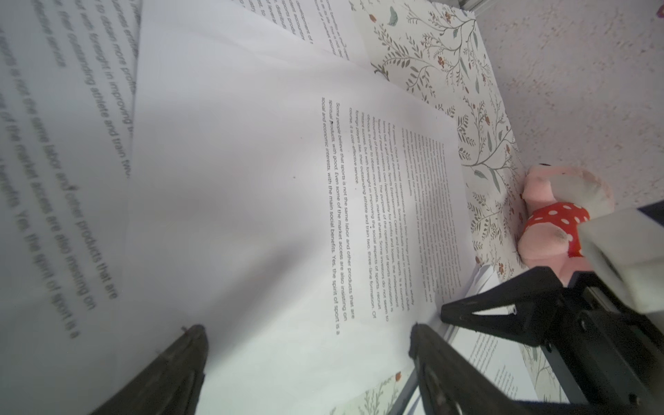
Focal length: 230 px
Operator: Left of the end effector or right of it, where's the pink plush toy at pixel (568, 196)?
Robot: Right.
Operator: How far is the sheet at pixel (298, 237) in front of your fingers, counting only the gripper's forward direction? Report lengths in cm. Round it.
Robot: Approx. 5 cm.
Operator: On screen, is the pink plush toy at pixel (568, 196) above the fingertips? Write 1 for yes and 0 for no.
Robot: 1.
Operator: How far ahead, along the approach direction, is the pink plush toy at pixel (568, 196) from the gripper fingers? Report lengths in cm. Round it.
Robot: Approx. 22 cm.
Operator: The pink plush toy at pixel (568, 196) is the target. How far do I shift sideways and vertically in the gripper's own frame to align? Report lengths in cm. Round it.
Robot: Right: 35 cm, down: 4 cm.
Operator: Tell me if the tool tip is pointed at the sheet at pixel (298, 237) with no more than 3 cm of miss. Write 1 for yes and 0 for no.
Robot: 1
